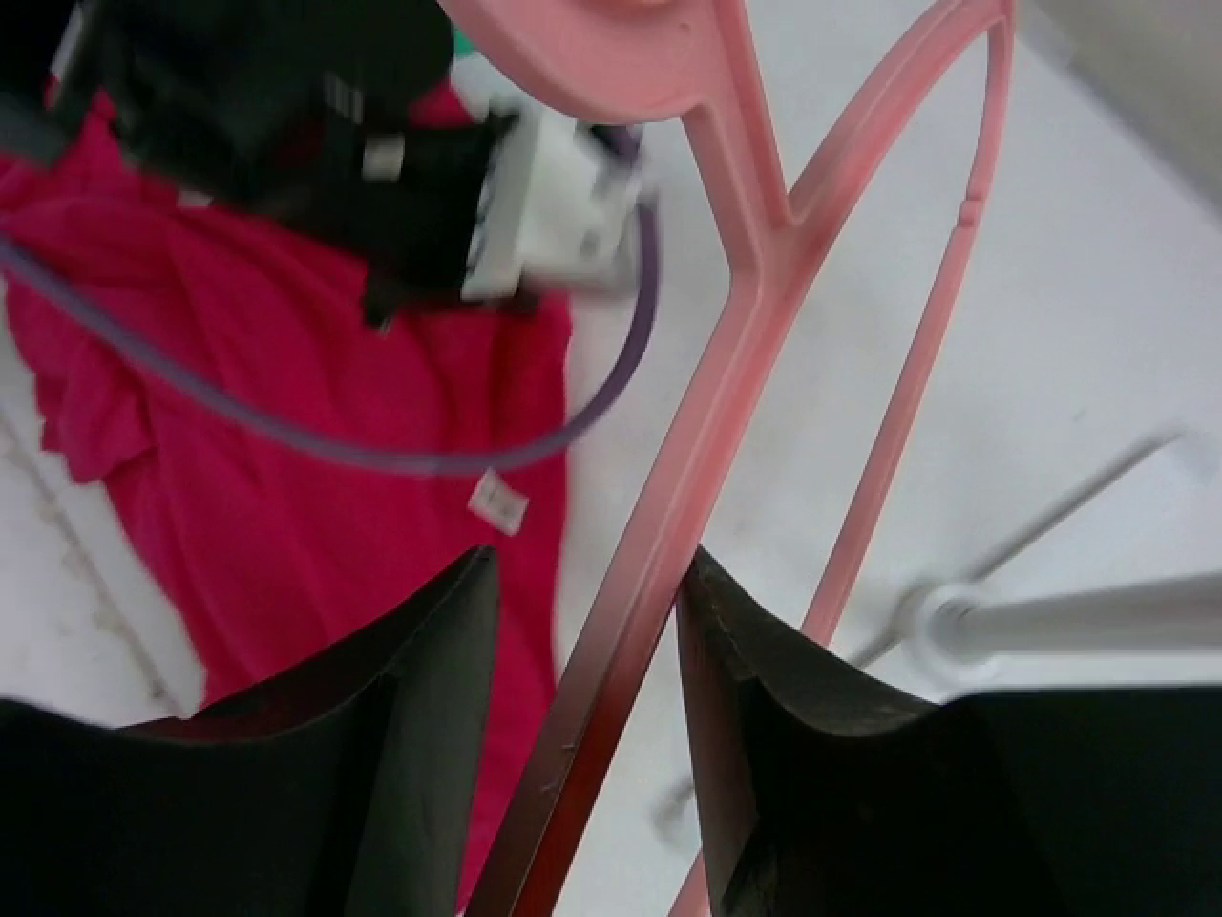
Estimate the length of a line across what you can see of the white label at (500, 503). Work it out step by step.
True size ~ 3.1 cm
Endpoints: (476, 487), (523, 518)
Size in pixels = sqrt((523 - 476)**2 + (518 - 487)**2) = 56 px
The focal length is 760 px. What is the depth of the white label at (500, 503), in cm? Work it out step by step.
Distance = focal length * true size / size in pixels = 760 * 3.1 / 56 = 42.1 cm
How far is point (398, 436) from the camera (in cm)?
43.0
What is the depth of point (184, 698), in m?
0.417
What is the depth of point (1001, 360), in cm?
46.6
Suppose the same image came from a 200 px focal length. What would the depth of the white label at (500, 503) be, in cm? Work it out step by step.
Distance = focal length * true size / size in pixels = 200 * 3.1 / 56 = 11.1 cm
